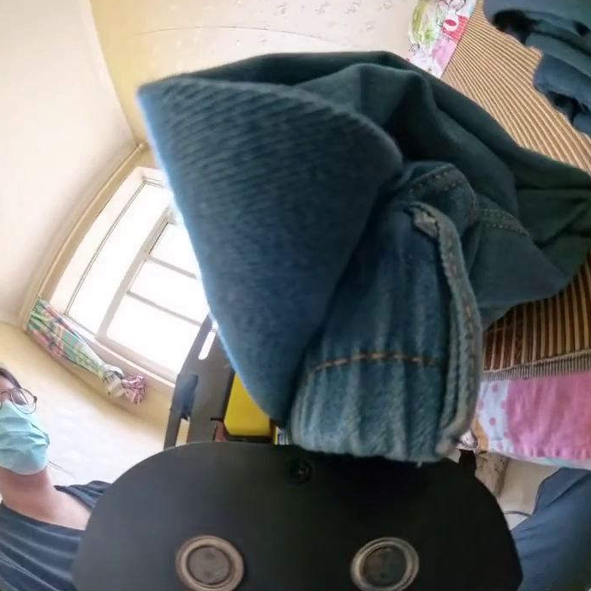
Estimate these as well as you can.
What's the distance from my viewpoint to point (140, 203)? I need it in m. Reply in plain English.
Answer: The camera sees point (140, 203) at a depth of 2.09 meters.
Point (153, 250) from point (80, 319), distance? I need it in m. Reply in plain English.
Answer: The straight-line distance between point (153, 250) and point (80, 319) is 0.97 meters.
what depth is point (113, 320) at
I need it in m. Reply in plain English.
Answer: From where the picture was taken, point (113, 320) is about 1.69 meters away.
